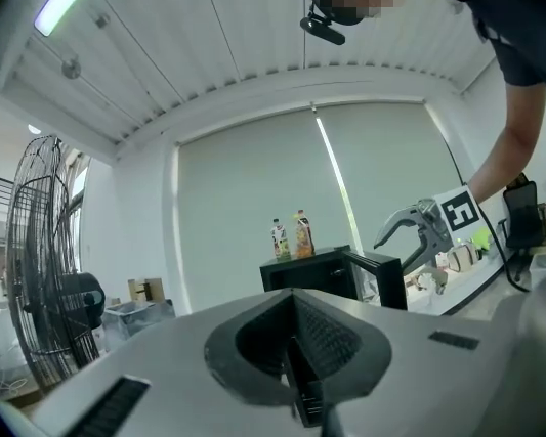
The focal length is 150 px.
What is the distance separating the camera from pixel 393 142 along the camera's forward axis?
1.318m

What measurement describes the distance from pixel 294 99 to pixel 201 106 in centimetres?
107.3

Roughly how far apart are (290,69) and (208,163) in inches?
56.48

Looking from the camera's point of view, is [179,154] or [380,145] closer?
[380,145]

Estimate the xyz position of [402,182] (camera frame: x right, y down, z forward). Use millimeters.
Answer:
(1318, -364, 1256)

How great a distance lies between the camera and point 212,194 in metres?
1.582

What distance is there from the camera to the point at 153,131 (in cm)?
158.7

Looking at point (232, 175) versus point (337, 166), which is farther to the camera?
point (232, 175)

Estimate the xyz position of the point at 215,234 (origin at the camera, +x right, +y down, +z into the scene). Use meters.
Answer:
(-0.574, 0.165, 1.516)

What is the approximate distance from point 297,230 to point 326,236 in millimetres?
722

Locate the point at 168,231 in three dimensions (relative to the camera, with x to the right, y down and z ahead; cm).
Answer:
(-107.8, 14.2, 145.9)

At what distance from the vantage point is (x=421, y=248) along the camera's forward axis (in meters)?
0.224

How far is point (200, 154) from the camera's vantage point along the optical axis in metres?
1.694

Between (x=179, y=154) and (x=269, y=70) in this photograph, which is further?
(x=179, y=154)

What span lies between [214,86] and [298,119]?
1.053 meters

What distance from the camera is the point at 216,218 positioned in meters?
1.536

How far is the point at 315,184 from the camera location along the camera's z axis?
4.630 ft

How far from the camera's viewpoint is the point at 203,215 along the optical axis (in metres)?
1.568

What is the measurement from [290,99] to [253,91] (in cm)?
42.2

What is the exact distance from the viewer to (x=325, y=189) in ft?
4.553

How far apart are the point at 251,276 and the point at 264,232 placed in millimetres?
431
